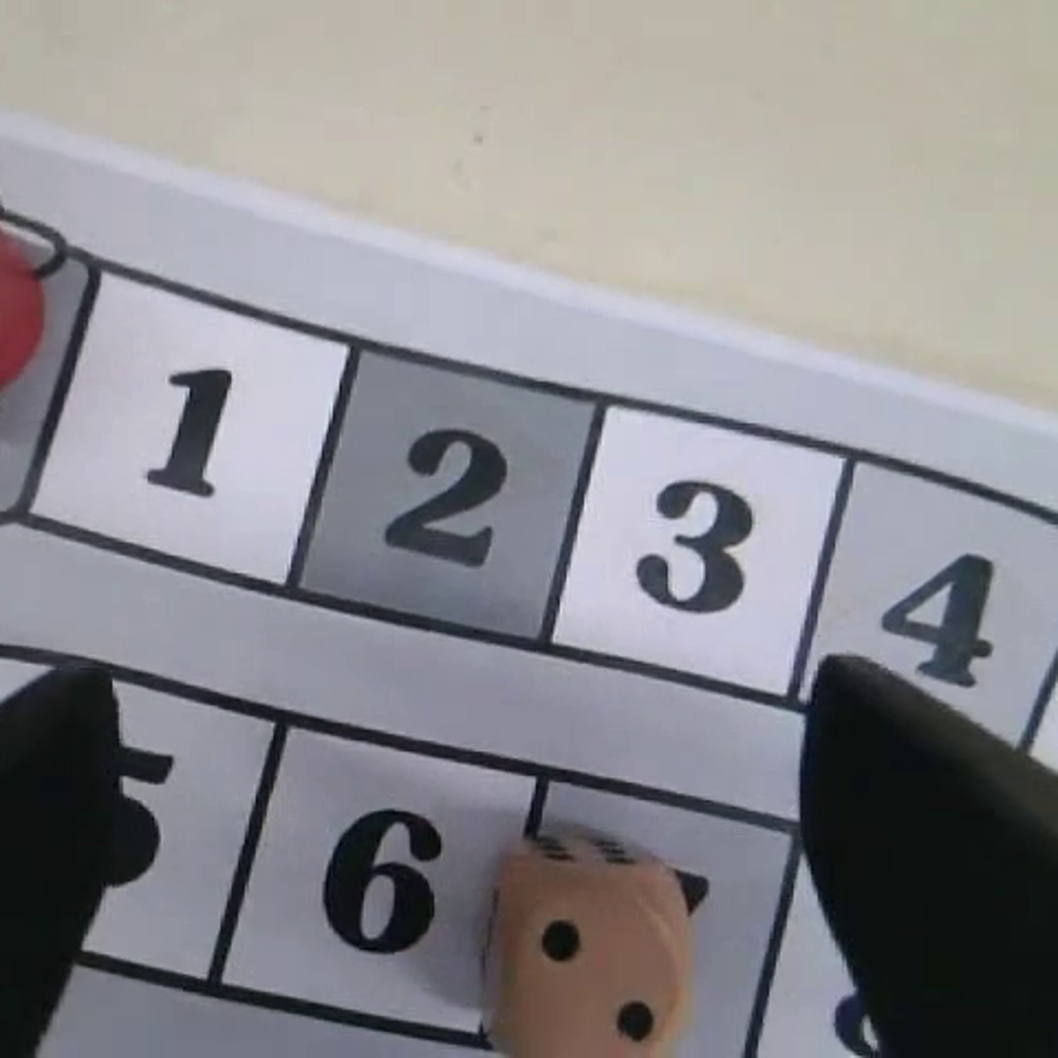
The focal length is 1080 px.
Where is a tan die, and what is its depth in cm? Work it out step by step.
Position in the image: (589, 957)
Opposite edges: (490, 945), (691, 945)
Apparent size = 691 − 490 = 201 px
Physical size ≈ 3.0 cm
Depth = focal length × physical size ÷ apparent size = 1080 × 3.0 ÷ 201 = 16.1 cm
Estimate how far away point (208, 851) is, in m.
0.185
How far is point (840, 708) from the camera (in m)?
0.109
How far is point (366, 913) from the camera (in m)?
0.186
